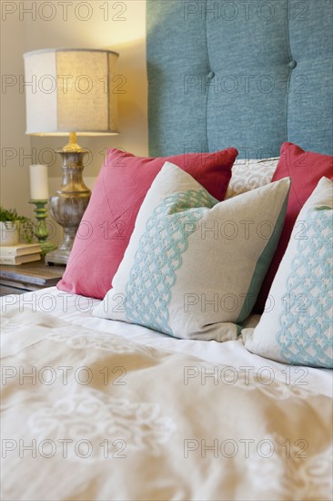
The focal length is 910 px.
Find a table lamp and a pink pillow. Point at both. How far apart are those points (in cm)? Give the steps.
Table lamp: at (73, 115), depth ≈ 298.3 cm
Pink pillow: at (125, 209), depth ≈ 250.0 cm
Gap in the image plane ≈ 38.3 cm
Depth gap = 298.3 - 250.0 = 48.3 cm
Distance = sqrt(gap in the image plane^2 + depth gap^2) = sqrt(38.3^2 + 48.3^2) = 61.6 cm
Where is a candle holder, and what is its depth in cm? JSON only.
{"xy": [42, 226], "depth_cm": 335.2}
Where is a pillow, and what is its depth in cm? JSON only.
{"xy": [196, 257], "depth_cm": 218.1}
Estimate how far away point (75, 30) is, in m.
3.394
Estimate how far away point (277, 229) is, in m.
2.219
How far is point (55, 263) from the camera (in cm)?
307.7
